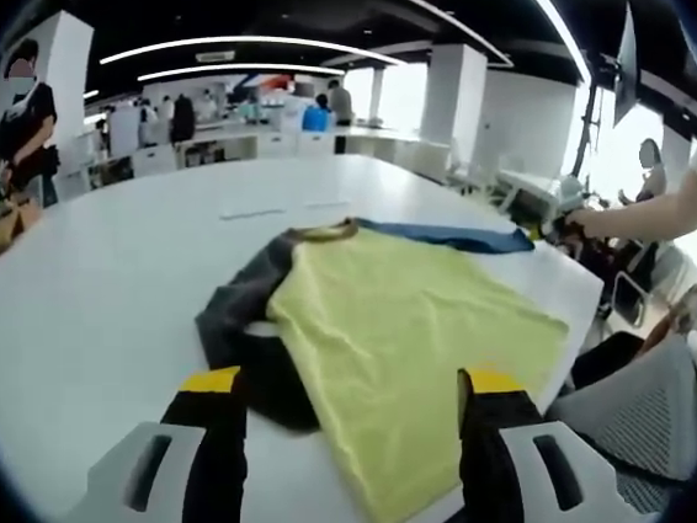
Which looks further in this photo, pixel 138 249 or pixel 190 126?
pixel 190 126

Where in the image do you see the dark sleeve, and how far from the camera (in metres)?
(239, 323), 0.245 metres

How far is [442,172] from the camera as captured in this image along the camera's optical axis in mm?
3327

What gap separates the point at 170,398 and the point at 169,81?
6797 mm

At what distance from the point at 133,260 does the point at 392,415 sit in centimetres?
45.7

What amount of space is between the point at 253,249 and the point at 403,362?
290 mm

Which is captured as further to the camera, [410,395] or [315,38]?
[315,38]

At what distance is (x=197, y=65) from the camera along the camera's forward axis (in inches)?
150.35

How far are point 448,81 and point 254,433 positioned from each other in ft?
14.873

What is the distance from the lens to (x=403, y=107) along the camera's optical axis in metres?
4.781

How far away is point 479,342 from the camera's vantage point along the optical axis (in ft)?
0.878

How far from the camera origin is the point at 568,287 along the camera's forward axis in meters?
0.386

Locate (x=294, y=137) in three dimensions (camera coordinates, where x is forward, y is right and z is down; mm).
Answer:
(2263, -511, -1186)

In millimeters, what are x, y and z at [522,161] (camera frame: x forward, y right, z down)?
(2329, 1974, -1133)

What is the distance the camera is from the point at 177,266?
0.342 meters

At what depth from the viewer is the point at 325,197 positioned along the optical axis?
0.633 meters

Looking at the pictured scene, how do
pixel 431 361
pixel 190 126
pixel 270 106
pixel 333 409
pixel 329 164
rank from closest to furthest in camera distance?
pixel 333 409 < pixel 431 361 < pixel 329 164 < pixel 190 126 < pixel 270 106

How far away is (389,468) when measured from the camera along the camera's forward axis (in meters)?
0.151

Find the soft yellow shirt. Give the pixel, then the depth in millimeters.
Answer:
(406, 330), 279 millimeters
